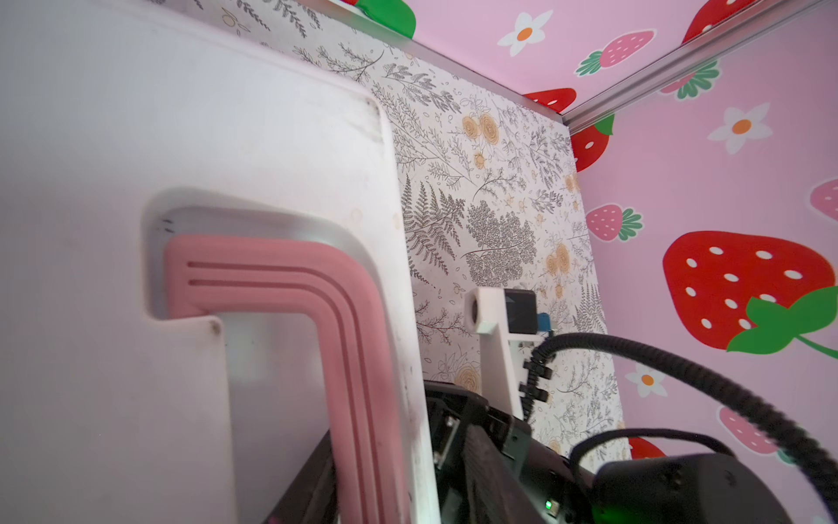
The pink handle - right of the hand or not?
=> no
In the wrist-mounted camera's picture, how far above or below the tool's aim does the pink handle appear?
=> Roughly 2.2 inches up.
